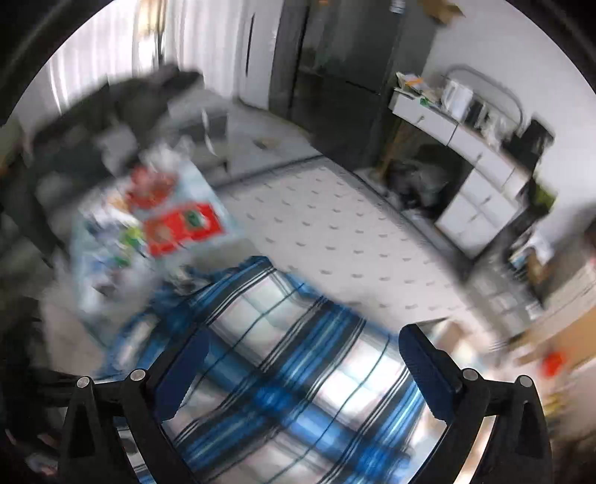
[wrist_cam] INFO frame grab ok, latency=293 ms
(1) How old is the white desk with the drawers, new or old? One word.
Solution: Unknown
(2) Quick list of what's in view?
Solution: A plaid cloth, a pale patterned floor covering, a white desk with drawers, a tall dark cabinet or fridge, a cluttered table with red items, and dark gripper fingers.
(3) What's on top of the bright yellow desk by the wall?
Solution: The desk is white, not yellow; it has assorted clutter on it.
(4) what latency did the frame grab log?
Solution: 293 ms
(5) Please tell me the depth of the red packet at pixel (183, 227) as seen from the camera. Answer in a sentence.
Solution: The red packet at pixel (183, 227) appears at a camera distance of 64.6cm.
